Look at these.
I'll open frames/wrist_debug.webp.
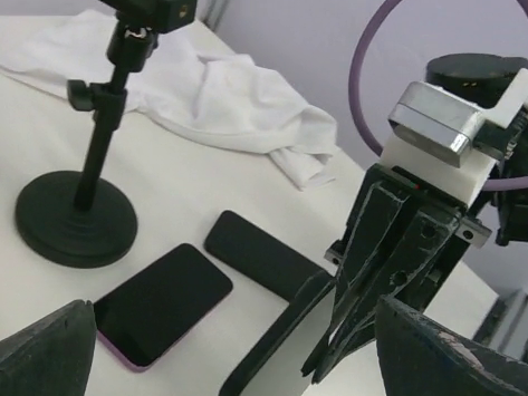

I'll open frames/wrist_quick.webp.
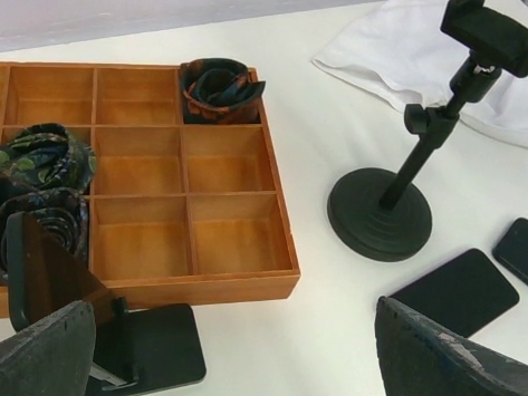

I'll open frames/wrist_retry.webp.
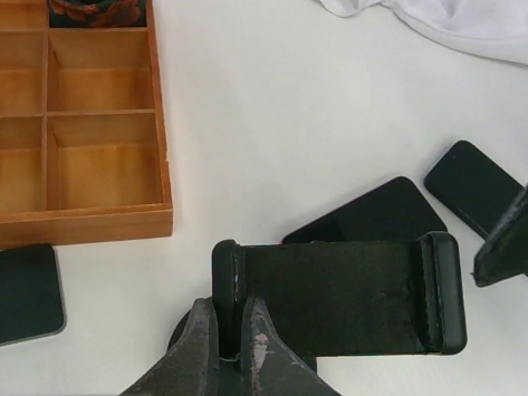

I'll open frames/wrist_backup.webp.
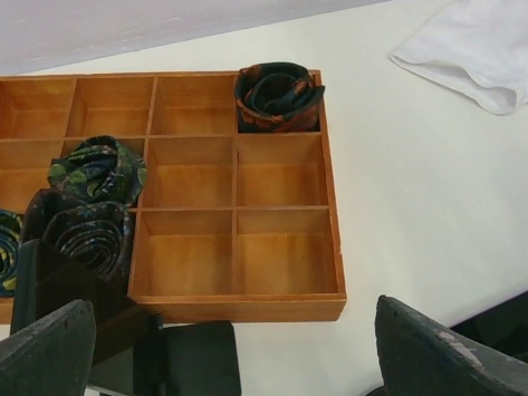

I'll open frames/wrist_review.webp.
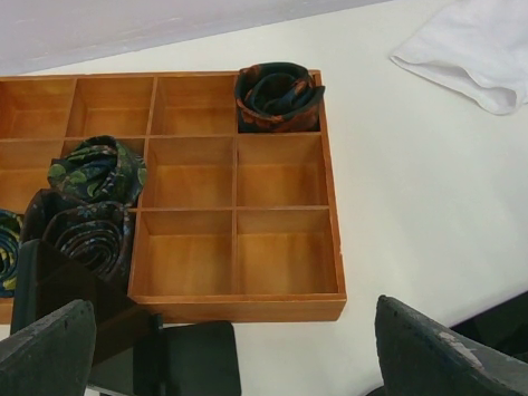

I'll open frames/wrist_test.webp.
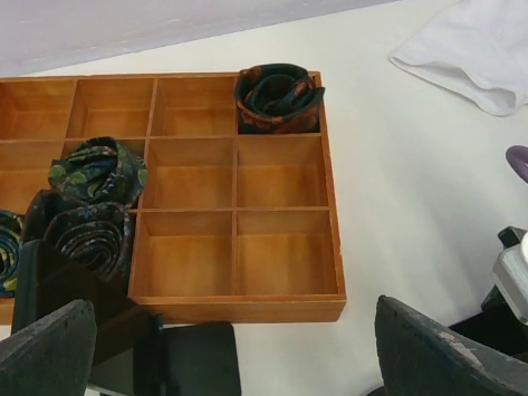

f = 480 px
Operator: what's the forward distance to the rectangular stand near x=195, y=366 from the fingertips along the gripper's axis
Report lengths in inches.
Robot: Around 4 in forward.
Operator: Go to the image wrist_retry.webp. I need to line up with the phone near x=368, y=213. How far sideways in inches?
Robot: Should be 4 in right.
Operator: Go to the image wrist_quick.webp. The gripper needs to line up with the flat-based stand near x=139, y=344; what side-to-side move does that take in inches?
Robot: Best guess: 3 in left.
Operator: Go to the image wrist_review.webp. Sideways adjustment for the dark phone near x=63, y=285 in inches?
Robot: Close to 4 in left.
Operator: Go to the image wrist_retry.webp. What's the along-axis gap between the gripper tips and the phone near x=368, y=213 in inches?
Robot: It's 8 in.
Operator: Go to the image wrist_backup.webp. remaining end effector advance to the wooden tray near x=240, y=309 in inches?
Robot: 5 in from the fingertips.
